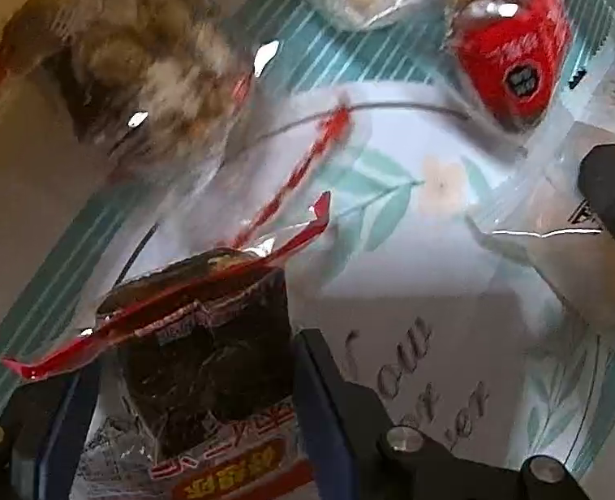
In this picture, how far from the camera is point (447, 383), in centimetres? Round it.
16 cm

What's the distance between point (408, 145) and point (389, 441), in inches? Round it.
4 in

